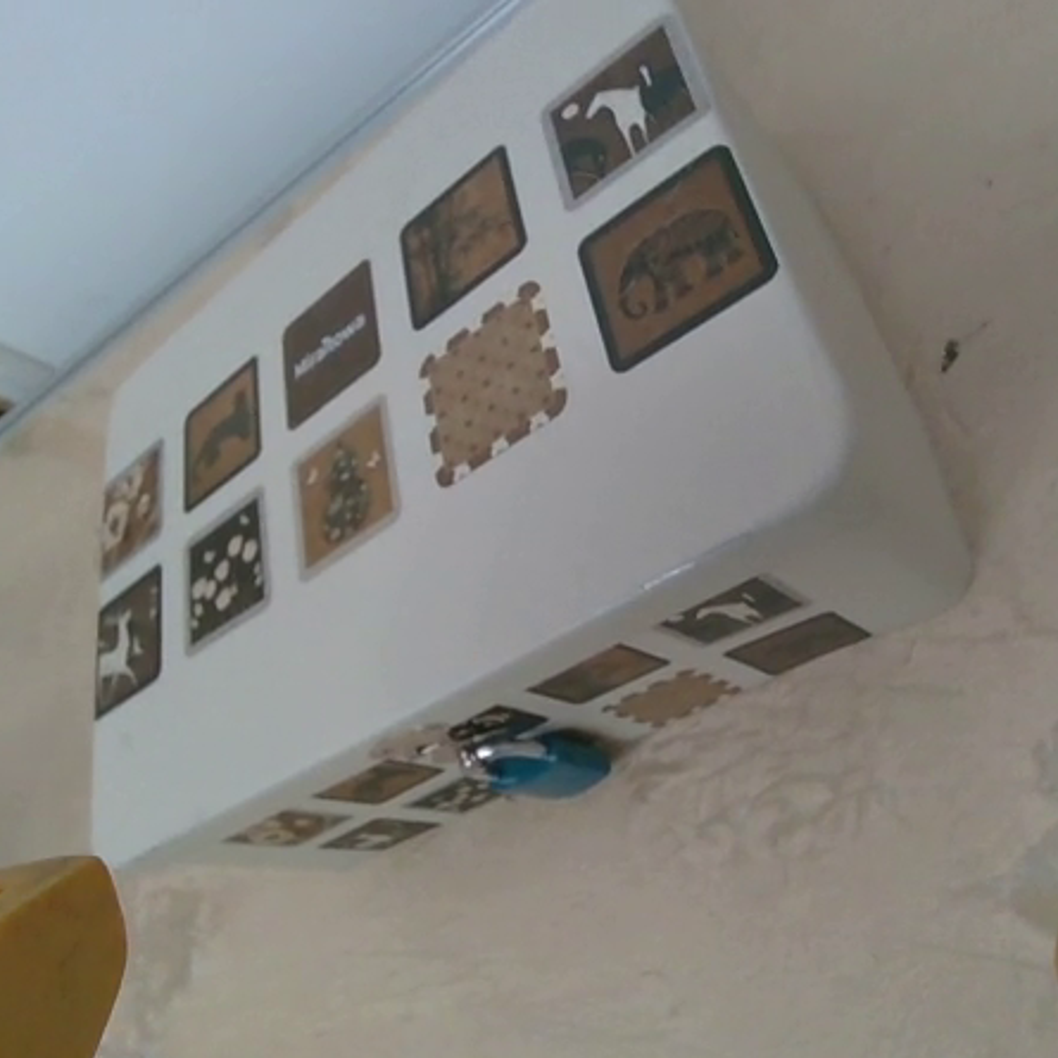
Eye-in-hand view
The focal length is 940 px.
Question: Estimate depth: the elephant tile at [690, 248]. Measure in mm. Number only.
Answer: 190

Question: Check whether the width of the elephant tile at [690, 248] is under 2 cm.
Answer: no

